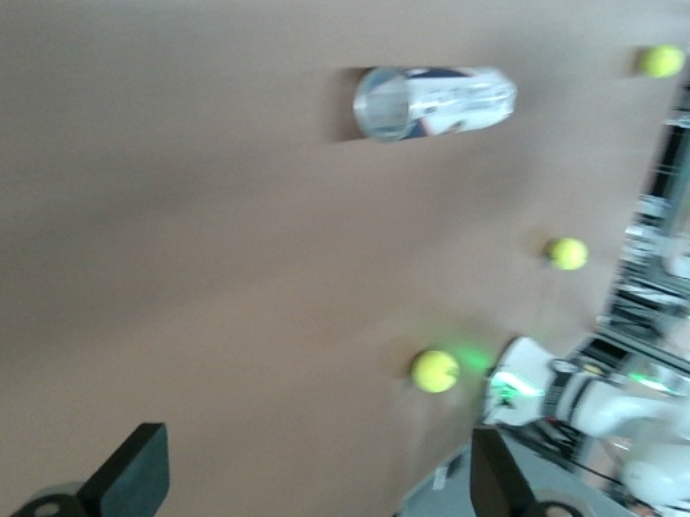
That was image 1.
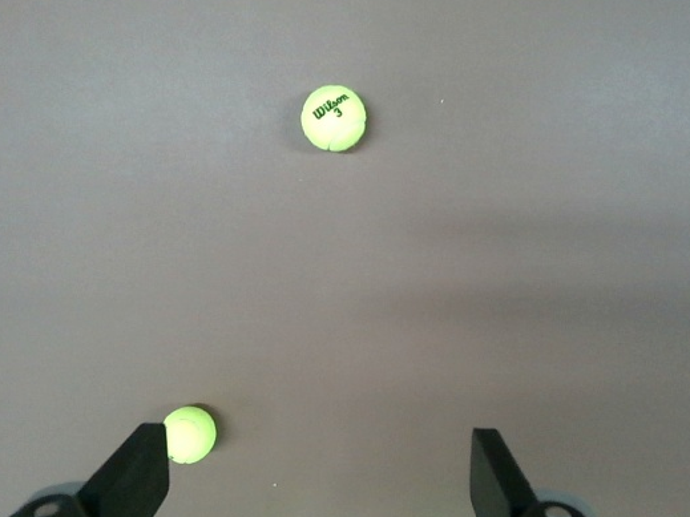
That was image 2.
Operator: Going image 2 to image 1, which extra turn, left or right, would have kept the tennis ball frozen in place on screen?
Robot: Right.
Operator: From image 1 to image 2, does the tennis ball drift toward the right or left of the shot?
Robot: Left.
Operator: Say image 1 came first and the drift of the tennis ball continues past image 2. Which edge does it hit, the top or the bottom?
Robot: The top.
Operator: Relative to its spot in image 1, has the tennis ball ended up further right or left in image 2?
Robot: Left.
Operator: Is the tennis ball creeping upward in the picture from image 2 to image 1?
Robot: No.
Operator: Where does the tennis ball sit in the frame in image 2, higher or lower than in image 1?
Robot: Higher.
